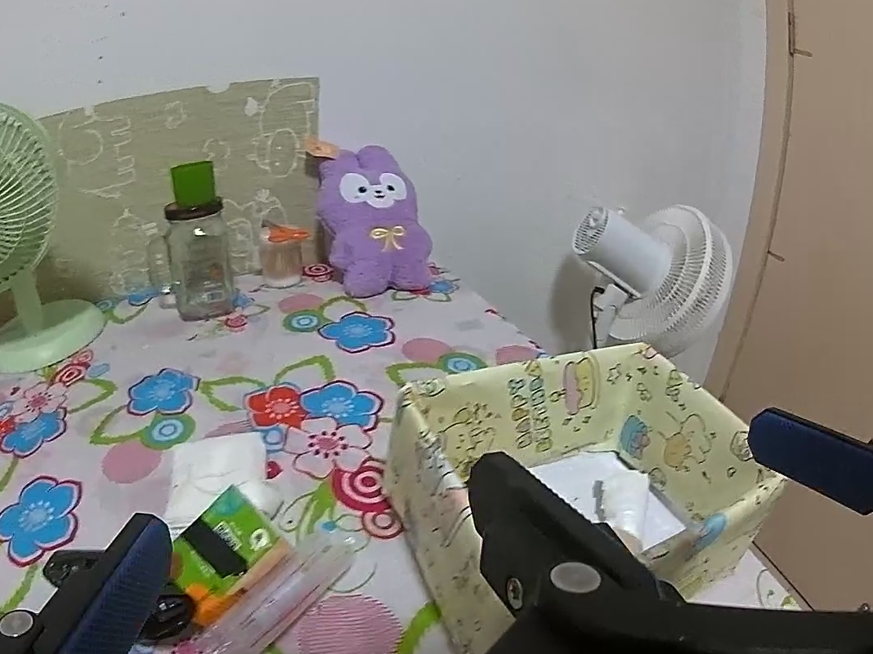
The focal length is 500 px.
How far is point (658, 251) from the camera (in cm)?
70.7
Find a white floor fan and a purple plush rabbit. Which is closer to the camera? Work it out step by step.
White floor fan: at (656, 273), depth ≈ 71.0 cm
Purple plush rabbit: at (374, 224), depth ≈ 61.5 cm
Depths: 61.5 < 71.0
Closer to the camera: purple plush rabbit
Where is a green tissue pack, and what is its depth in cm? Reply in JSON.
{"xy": [223, 534], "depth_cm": 26.8}
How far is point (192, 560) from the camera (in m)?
0.26
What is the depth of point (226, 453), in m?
0.35
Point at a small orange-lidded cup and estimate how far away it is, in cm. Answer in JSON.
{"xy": [280, 256], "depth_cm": 64.4}
